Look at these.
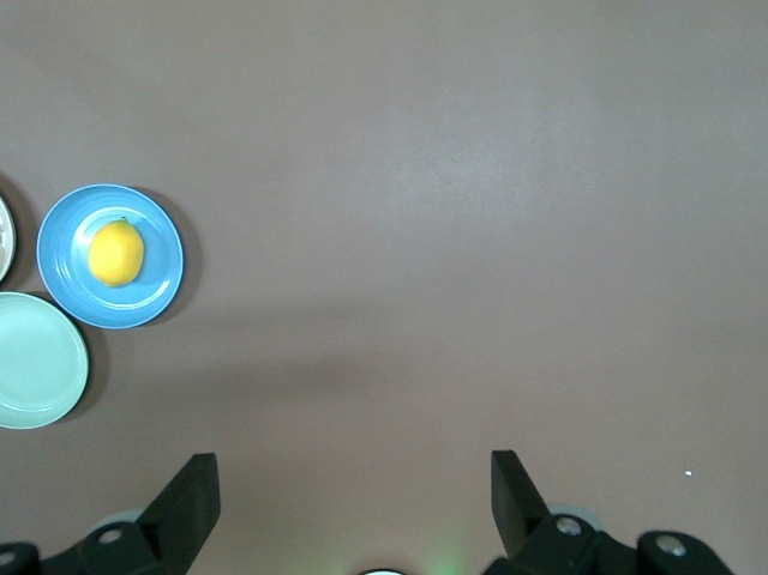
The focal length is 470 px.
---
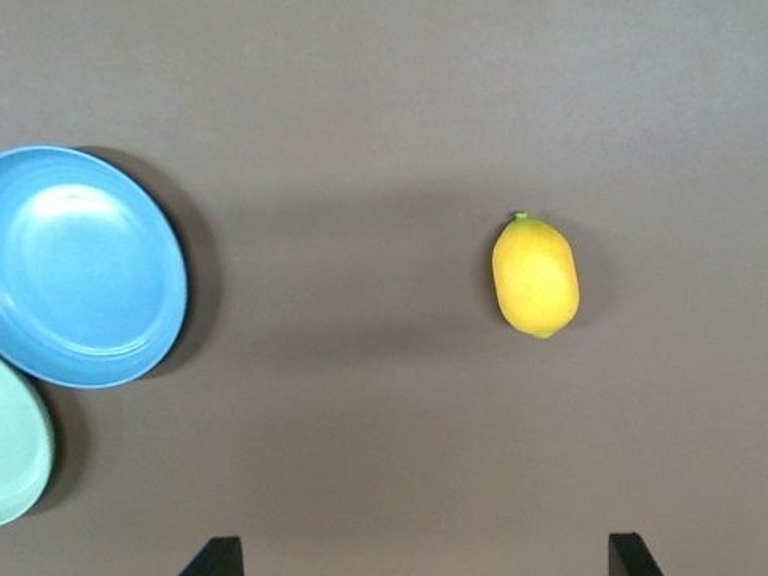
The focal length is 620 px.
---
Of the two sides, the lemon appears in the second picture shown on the right.
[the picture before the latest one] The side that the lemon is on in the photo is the left.
